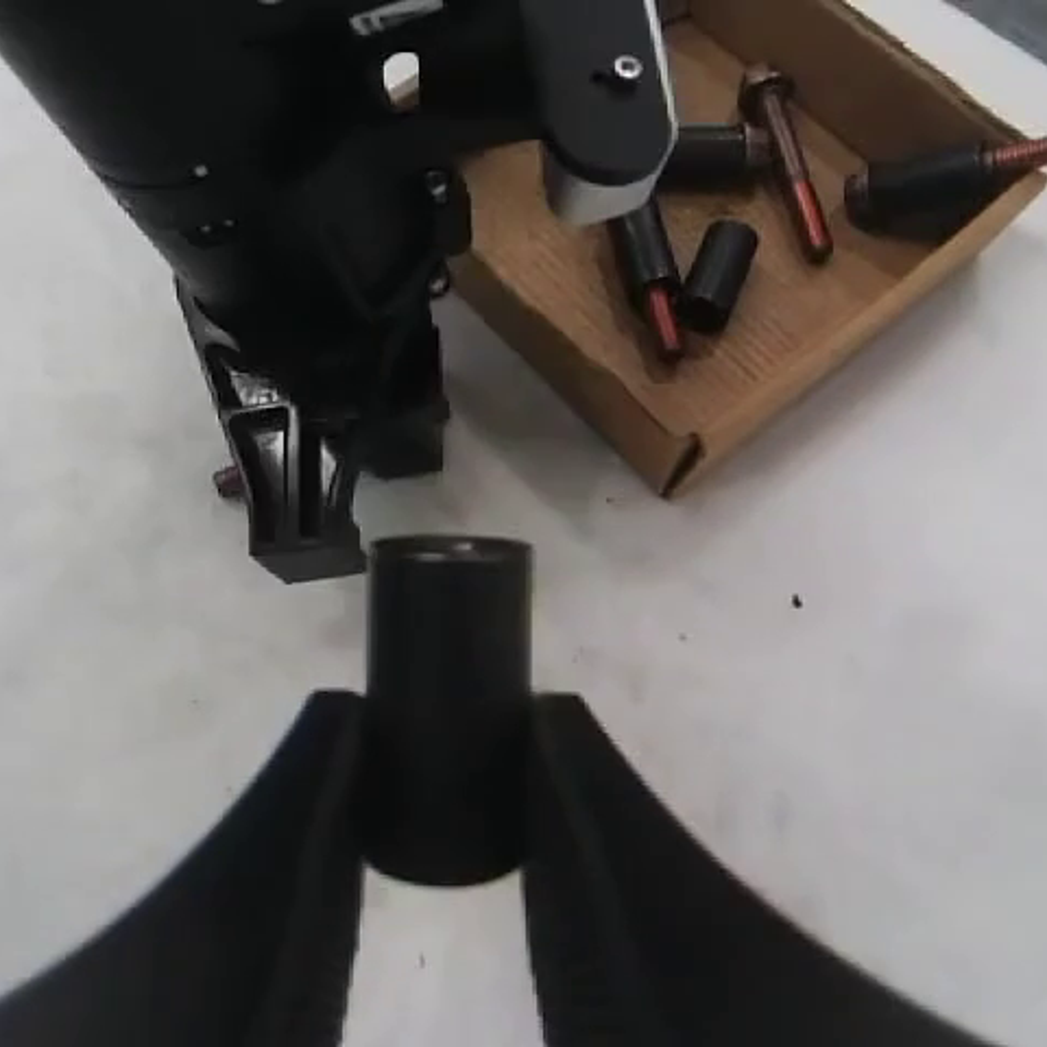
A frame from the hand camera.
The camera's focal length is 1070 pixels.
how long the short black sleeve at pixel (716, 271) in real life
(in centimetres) 3.7
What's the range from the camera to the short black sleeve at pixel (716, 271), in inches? 13.2
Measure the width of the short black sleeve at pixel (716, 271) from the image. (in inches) 0.7
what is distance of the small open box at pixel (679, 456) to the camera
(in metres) 0.297
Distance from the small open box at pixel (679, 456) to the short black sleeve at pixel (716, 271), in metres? 0.072
